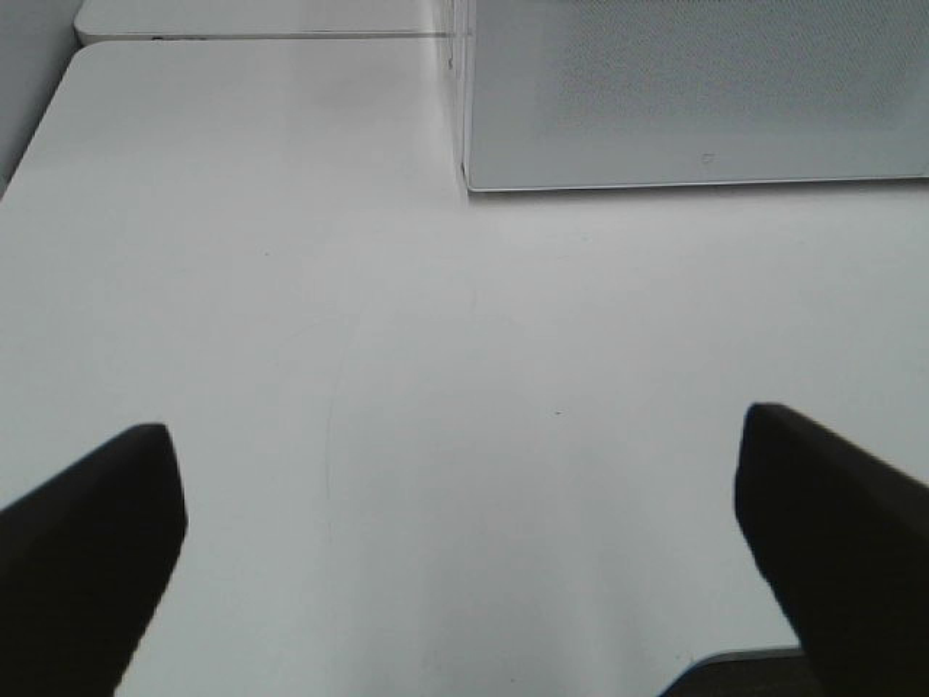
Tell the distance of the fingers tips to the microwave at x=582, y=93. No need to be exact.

0.42 meters.

